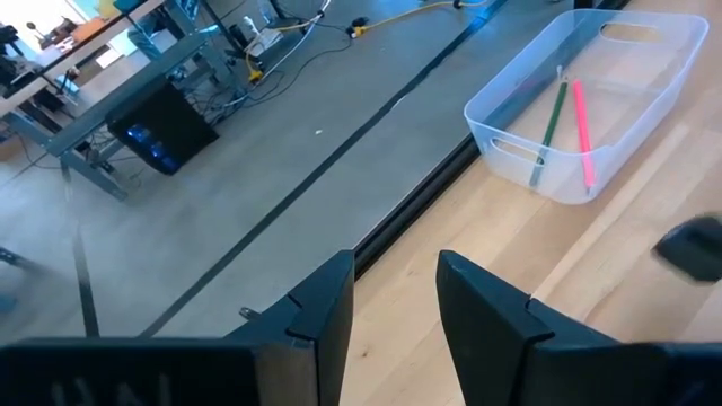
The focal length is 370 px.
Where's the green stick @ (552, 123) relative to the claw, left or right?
right

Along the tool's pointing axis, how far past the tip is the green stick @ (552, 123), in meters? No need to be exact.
0.34

